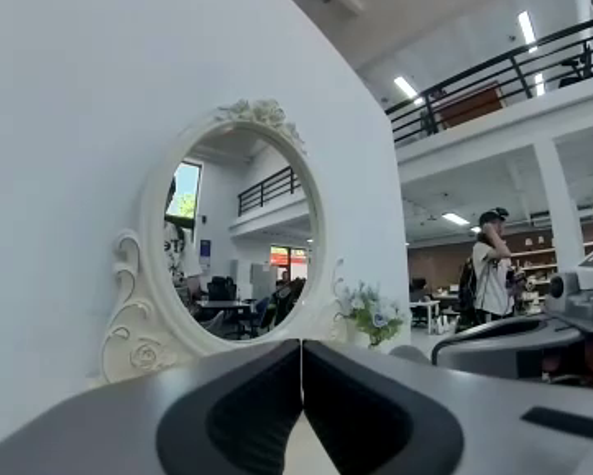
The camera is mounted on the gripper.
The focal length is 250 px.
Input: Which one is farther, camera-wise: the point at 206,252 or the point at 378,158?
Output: the point at 378,158
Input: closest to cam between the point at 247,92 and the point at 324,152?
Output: the point at 247,92
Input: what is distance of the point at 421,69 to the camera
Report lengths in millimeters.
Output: about 4075 mm
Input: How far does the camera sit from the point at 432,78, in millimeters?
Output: about 4200 mm
